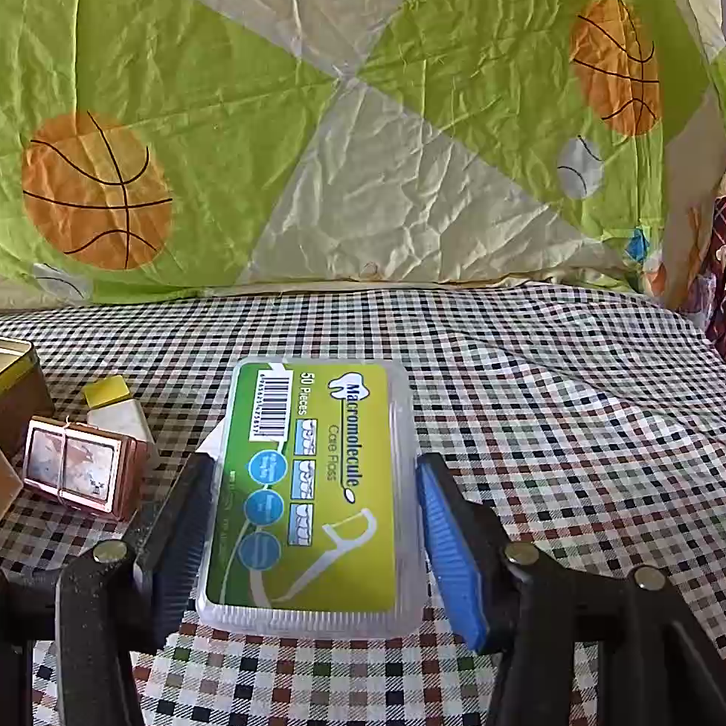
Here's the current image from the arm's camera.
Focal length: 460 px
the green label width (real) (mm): 42
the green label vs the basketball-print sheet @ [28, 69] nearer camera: green label
